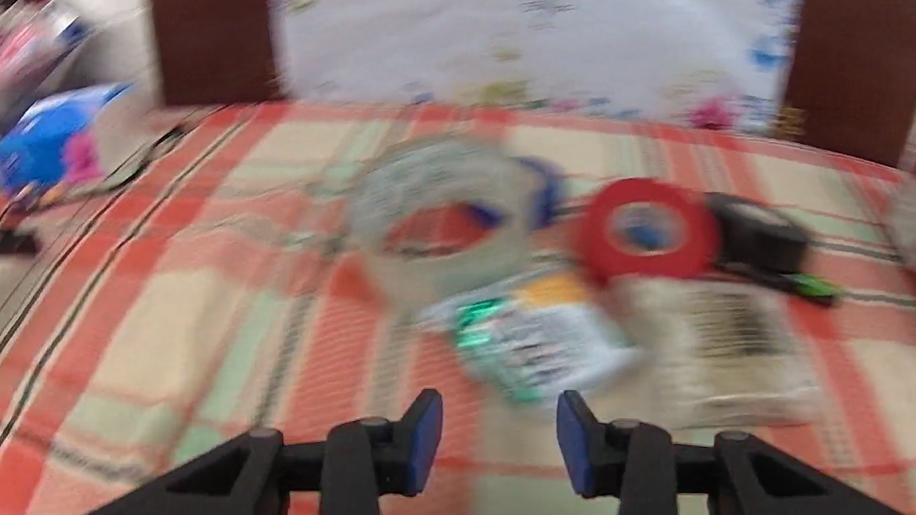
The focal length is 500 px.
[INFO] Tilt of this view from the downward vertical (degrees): 50 degrees
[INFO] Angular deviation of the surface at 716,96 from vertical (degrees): 3 degrees
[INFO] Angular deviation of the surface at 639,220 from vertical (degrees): 72 degrees
